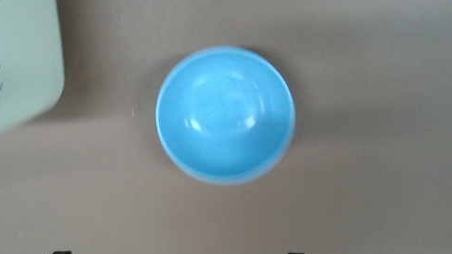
Input: Width of the blue bowl please.
Output: About 13.6 cm, judging by the image.
